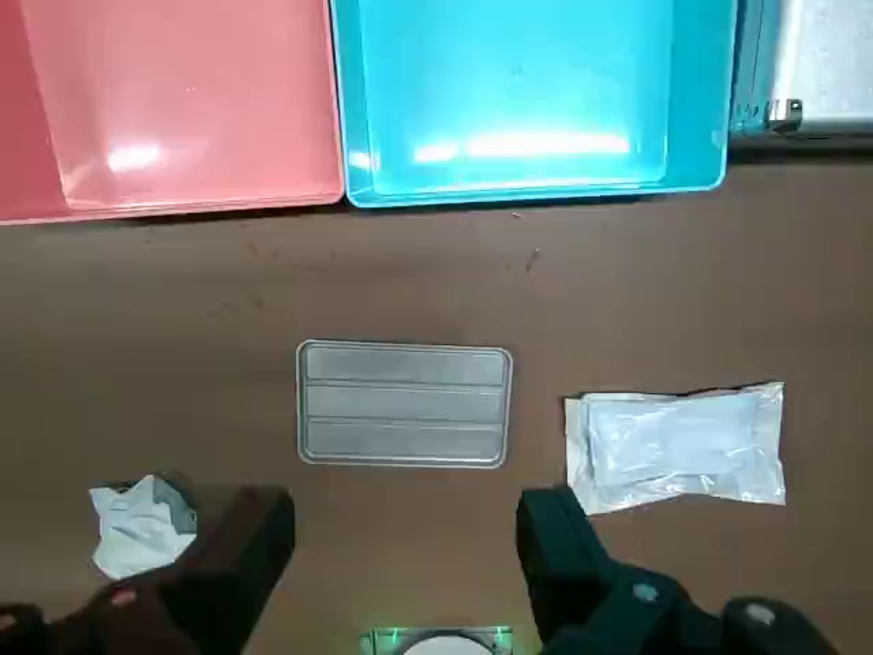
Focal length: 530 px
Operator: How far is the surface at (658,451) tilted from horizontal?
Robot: 7°.
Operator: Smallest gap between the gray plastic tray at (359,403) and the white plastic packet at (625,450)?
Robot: 6.3 cm.
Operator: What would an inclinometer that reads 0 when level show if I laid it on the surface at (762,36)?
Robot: 88°.
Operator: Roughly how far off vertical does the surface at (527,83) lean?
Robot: 90°.
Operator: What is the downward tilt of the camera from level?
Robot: 77°.
